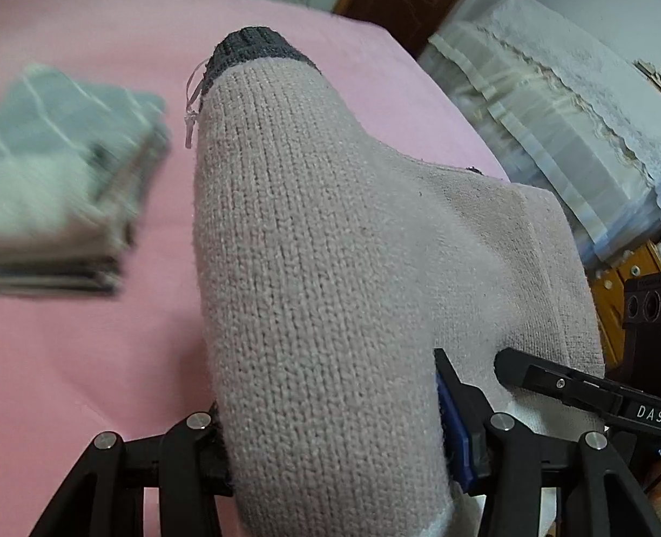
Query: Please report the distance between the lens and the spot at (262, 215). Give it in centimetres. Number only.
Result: 8.0
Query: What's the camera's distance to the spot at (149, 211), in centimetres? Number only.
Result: 34.5
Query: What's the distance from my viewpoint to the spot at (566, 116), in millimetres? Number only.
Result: 989
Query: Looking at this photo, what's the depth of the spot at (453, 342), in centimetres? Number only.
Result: 15.1
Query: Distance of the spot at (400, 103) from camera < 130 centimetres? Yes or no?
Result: Yes.
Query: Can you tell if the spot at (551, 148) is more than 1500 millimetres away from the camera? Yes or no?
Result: No.
